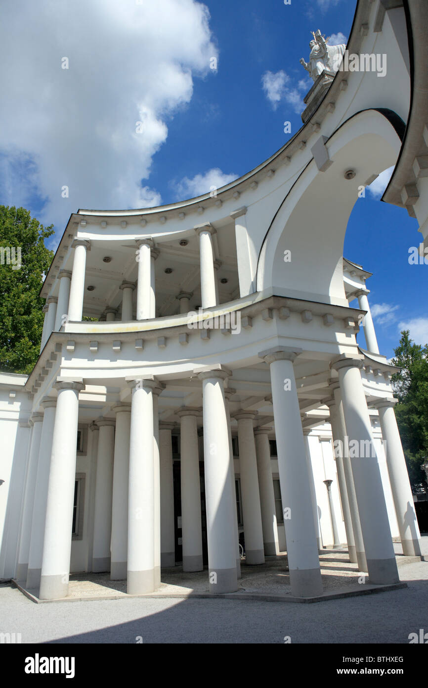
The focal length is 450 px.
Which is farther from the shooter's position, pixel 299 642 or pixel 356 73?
pixel 356 73

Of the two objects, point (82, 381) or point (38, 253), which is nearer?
point (82, 381)

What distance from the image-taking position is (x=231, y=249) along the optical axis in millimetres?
17594

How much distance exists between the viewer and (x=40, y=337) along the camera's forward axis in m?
26.4

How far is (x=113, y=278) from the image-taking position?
19453 millimetres

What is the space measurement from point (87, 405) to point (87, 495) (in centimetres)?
429

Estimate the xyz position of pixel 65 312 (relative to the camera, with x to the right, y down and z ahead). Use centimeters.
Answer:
(-567, -120, 1725)

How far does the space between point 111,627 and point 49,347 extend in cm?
882

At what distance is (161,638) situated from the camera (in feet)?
23.2

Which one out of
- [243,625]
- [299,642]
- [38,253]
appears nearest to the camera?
[299,642]

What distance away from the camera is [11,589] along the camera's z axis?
50.8ft

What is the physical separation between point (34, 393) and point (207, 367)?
30.5ft

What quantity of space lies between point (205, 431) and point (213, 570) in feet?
11.5

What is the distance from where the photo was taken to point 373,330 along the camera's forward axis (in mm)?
21531

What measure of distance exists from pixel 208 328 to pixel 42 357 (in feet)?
20.4

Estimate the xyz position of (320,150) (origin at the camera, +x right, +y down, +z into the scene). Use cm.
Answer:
(277, -505, 1175)

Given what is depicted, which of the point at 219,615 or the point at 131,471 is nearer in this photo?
the point at 219,615

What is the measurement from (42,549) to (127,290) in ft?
34.2

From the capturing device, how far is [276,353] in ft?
39.4

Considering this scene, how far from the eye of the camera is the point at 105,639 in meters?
7.24

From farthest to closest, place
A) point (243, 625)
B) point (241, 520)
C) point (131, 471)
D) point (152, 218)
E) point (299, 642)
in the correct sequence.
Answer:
point (241, 520)
point (152, 218)
point (131, 471)
point (243, 625)
point (299, 642)

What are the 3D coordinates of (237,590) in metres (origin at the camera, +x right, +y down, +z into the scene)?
(0.62, 6.35, 11.62)

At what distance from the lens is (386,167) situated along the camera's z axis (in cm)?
1170
